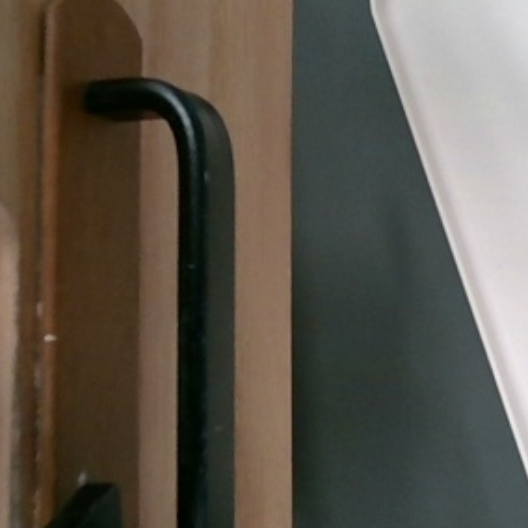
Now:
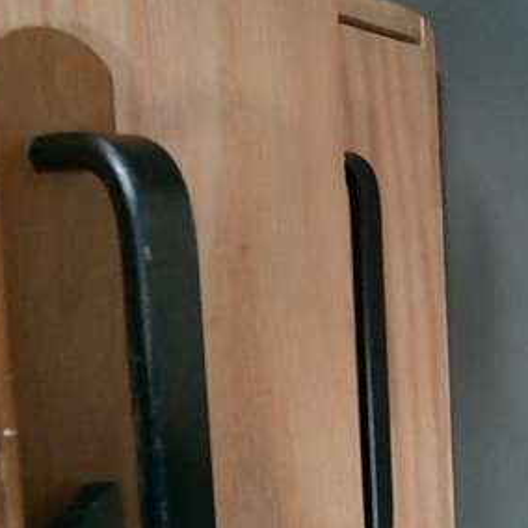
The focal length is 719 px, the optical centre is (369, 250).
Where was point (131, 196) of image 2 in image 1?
moved
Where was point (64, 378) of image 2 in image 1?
moved
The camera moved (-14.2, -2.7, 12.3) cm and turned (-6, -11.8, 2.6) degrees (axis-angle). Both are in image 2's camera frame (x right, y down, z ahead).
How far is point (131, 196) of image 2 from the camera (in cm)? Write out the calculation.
In image 1: it moved, so can't triangulate
Depth: about 12.9 cm
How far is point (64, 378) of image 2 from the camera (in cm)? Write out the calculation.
In image 1: it moved, so can't triangulate
Depth: about 14.2 cm
